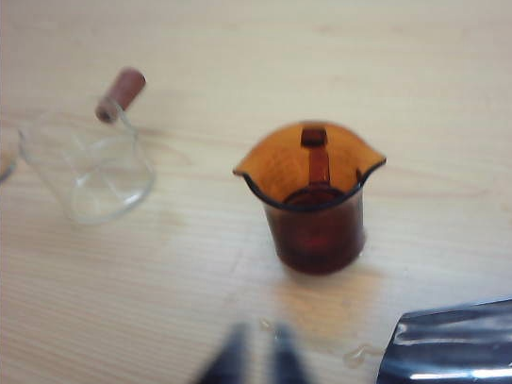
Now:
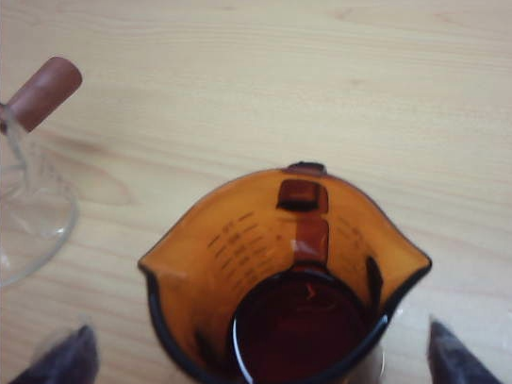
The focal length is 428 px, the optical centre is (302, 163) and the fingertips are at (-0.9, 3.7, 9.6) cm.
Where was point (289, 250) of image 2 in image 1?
[306, 173]
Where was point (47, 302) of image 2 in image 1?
[148, 224]
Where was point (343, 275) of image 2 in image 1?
[338, 185]
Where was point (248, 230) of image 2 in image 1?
[284, 159]
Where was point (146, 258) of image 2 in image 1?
[240, 167]
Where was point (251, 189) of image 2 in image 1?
[286, 134]
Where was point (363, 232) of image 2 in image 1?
[351, 151]
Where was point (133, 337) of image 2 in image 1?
[212, 236]
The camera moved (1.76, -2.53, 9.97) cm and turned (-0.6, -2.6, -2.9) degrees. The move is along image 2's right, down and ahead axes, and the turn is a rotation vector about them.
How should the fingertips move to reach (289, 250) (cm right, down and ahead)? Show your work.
Same point in image 1: (306, 173)
Lens distortion: small
Without the rotation = (306, 173) rotated by (0.6, 2.6, 2.9) degrees = (325, 169)
Disparity in y = 169 - 250 = -81 px
Pixels from centre = 169 - 163 = 6 px
Depth = (focal length × move down - pixels from centre × move ahead) / disparity = (428 × (-2.53) - 6 × 9.97) / (-81) = (-1082.84 - 59.82) / (-81) = -1142.66 / (-81) = 14.1 cm
Right of the camera = (x - centre x) × depth / focal length = (289 - 302) × 14.1 / 428 = -0.4 cm
Down from the camera = (y - centre y) × depth / focal length = (250 - 163) × 14.1 / 428 = 2.9 cm
Offset = (right, down, depth) - fingertips = (-0.4, 2.9, 14.1) - (-0.9, 3.7, 9.6) = (0.5, -0.8, 4.5) cm
Between the fingers? no
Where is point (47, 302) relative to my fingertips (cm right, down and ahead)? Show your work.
Same point in image 1: (148, 224)
Lens distortion: small
Without the rotation = (148, 224) rotated by (0.6, 2.6, 2.9) degrees = (167, 211)
Disparity in x = 167 - 47 = 120 px
Pixels from centre = 167 - 302 = -135 px
Depth = (focal length × move right - pixels from centre × move ahead) / disparity = (428 × 1.76 - (-135) × 9.97) / 120 = (753.28 - (-1345.95)) / 120 = 2099.23 / 120 = 17.5 cm
Right of the camera = (x - centre x) × depth / focal length = (47 - 302) × 17.5 / 428 = -10.4 cm
Down from the camera = (y - centre y) × depth / focal length = (302 - 163) × 17.5 / 428 = 5.7 cm
Offset = (right, down, depth) - fingertips = (-10.4, 5.7, 17.5) - (-0.9, 3.7, 9.6) = (-9.5, 2.0, 7.9) cm
Between the fingers? no
